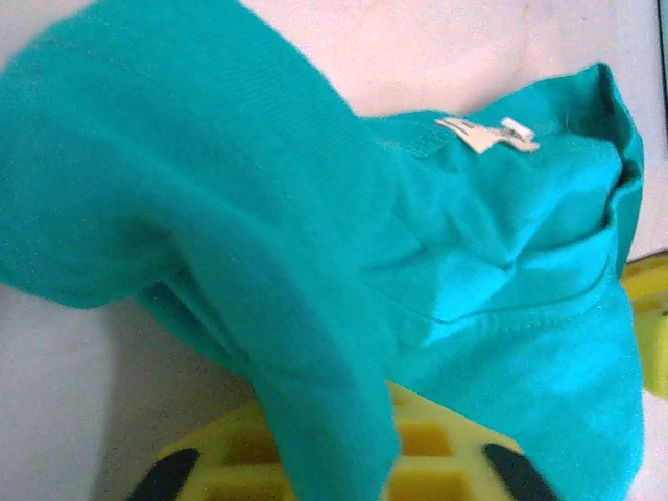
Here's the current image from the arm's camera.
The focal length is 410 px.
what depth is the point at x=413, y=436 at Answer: 7.2 cm
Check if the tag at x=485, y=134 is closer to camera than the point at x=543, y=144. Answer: Yes
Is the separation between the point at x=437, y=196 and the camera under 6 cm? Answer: No
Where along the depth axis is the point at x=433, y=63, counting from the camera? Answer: 14.4 cm
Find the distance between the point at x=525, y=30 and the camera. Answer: 19.5 cm
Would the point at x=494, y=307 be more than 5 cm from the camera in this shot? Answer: Yes
